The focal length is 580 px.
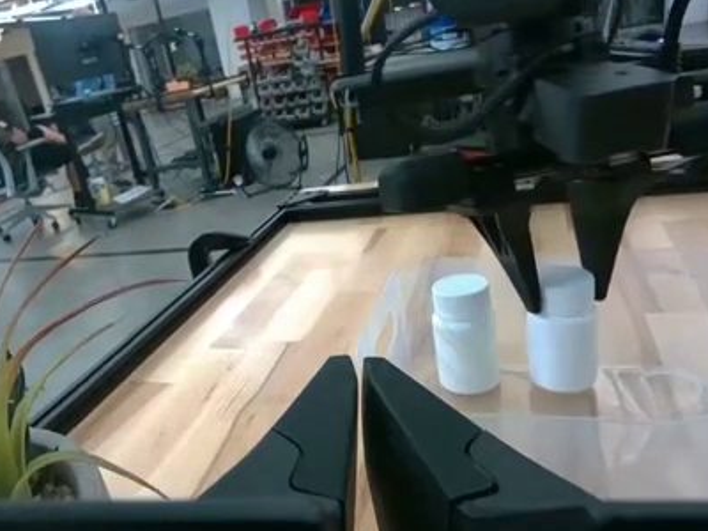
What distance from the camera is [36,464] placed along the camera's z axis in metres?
0.145

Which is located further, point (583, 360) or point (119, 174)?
point (119, 174)

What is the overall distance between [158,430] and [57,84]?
3.779 metres

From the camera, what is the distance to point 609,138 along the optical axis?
252mm

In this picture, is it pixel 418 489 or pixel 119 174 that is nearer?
pixel 418 489

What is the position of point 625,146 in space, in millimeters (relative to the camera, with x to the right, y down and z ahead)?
(114, -50, 254)

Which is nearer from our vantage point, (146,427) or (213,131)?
(146,427)

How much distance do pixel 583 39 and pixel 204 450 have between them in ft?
0.985

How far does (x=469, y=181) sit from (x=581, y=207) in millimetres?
66

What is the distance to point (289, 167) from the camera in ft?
12.046

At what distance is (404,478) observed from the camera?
0.245 feet

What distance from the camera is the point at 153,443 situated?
351mm

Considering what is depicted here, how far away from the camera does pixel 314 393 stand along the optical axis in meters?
0.087

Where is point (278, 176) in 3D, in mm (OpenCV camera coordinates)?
(-493, -574, 3690)

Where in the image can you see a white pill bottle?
(561, 342)

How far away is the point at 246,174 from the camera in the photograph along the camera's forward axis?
12.190 feet

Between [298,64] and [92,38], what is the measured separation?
1.332m

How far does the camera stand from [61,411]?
1.345 feet
